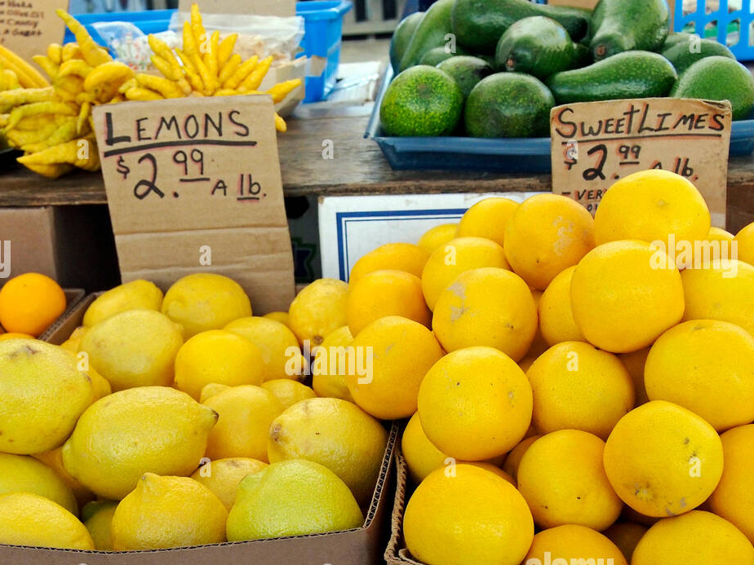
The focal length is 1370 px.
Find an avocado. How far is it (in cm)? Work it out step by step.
Pixel: (614, 79)
Endpoints: (547, 86), (720, 58)
Span in the image = sqrt((720 - 547)^2 + (86 - 58)^2) = 175 px
True span ≈ 14.6 cm
Distance = focal length * true span / span in the image = 1370 * 14.6 / 175 = 114.3 cm
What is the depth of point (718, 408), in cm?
78.0
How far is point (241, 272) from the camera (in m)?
1.146
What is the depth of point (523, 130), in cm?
110.7
